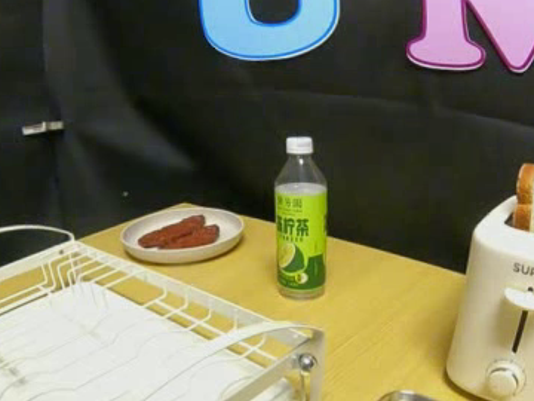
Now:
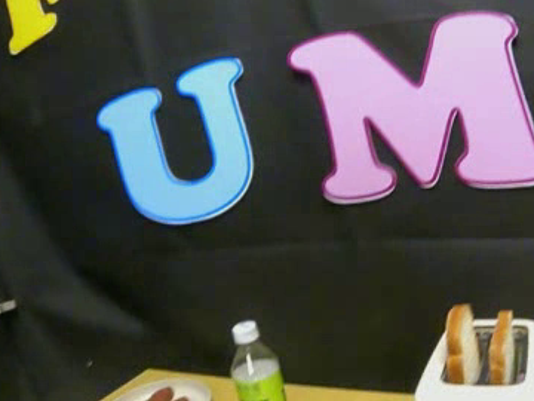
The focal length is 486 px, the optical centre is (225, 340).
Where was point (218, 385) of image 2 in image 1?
[253, 223]
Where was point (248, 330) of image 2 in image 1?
[302, 143]
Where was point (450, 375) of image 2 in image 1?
[516, 221]
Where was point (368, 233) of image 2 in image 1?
[444, 103]
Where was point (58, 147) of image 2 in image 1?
out of view
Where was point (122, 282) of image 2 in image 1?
[178, 117]
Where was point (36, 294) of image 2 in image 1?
[85, 120]
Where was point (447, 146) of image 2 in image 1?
out of view
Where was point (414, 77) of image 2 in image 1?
out of view
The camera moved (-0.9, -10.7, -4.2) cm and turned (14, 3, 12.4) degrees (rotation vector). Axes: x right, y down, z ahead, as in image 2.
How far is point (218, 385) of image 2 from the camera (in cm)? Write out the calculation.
In image 1: (253, 223)
Lens distortion: too large to triangulate
Depth ~ 89.8 cm
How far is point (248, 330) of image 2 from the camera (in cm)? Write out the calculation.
In image 1: (302, 143)
Lens distortion: too large to triangulate
Depth ~ 54.9 cm
